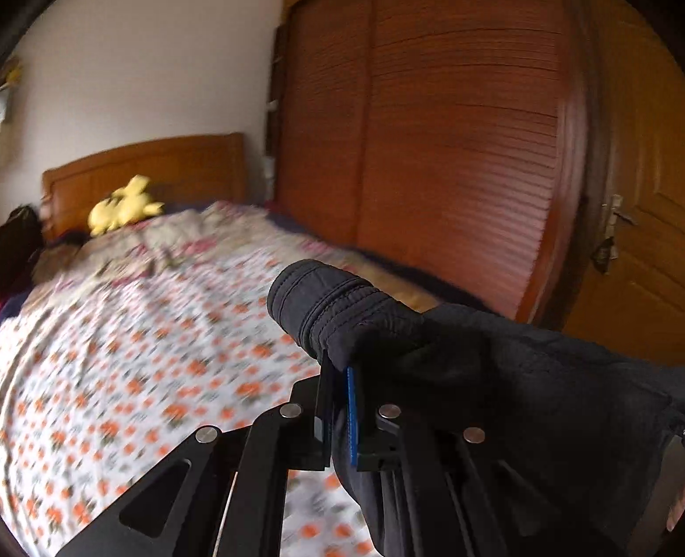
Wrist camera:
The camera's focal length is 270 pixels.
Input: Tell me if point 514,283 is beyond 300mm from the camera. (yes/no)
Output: yes
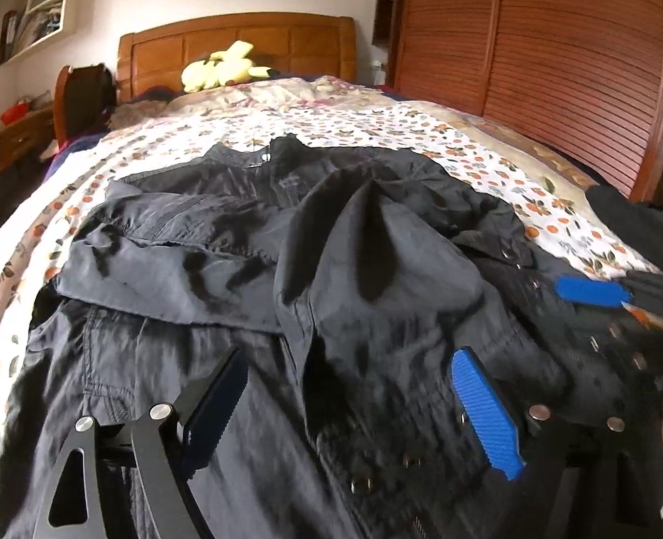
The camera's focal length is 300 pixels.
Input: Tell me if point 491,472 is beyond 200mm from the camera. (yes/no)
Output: no
